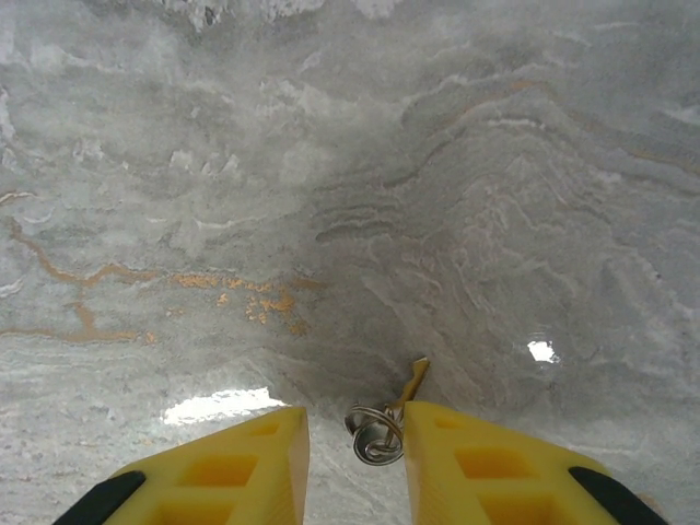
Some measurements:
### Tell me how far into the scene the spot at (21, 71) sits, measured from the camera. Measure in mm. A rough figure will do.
95 mm

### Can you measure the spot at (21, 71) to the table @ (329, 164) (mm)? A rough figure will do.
73 mm

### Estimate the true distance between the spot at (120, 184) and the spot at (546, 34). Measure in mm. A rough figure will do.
97 mm

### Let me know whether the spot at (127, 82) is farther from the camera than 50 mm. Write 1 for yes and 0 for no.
1

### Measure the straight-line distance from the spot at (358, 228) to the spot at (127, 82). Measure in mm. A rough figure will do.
60 mm

